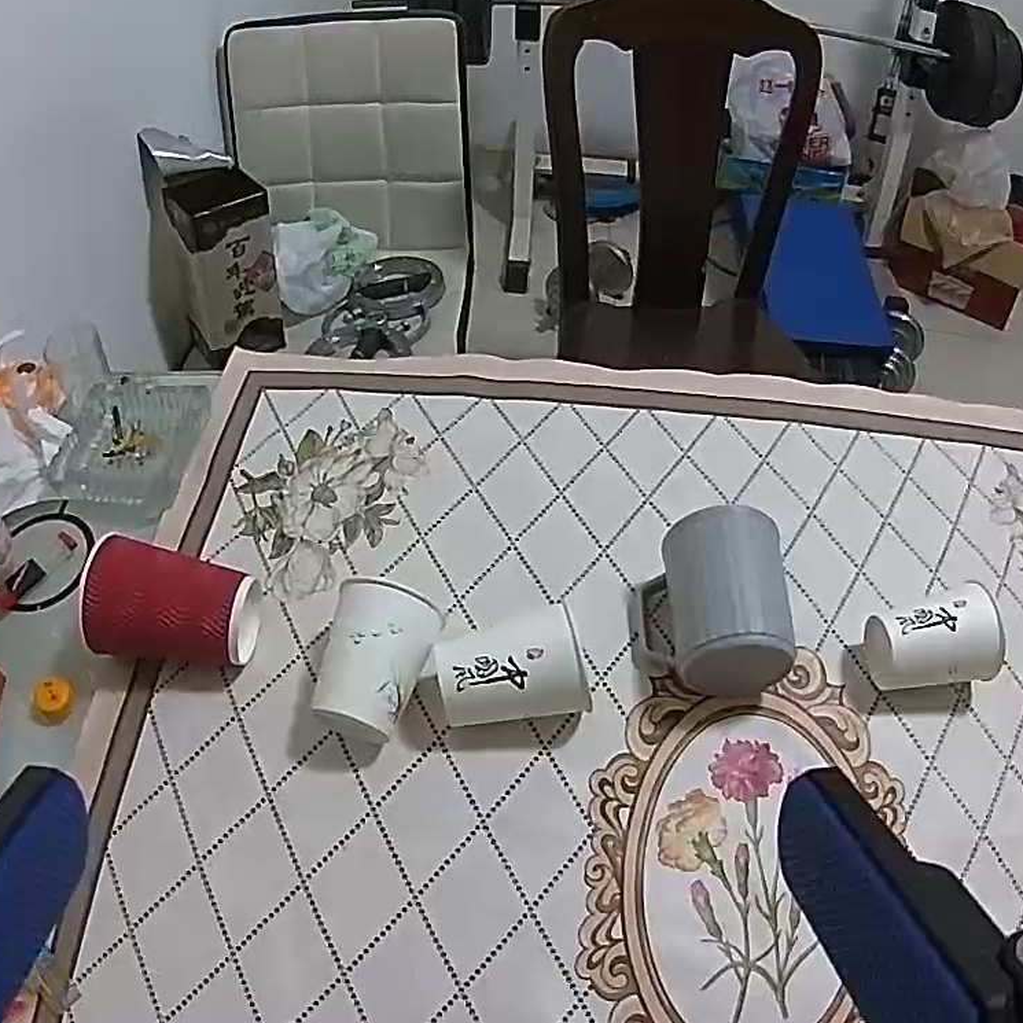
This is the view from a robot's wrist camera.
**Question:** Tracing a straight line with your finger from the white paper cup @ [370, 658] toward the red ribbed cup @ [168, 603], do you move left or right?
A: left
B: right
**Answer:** A

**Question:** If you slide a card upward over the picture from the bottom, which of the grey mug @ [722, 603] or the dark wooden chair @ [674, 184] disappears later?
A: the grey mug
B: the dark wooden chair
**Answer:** B

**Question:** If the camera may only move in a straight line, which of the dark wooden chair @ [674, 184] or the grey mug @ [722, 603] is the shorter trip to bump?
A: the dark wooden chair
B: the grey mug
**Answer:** B

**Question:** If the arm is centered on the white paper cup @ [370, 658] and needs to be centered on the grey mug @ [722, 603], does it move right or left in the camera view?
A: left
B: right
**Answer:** B

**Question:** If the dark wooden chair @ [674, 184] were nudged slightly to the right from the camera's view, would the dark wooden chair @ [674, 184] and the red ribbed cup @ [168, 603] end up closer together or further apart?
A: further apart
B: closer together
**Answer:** A

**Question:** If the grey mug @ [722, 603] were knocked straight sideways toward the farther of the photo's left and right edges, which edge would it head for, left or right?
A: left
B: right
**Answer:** A

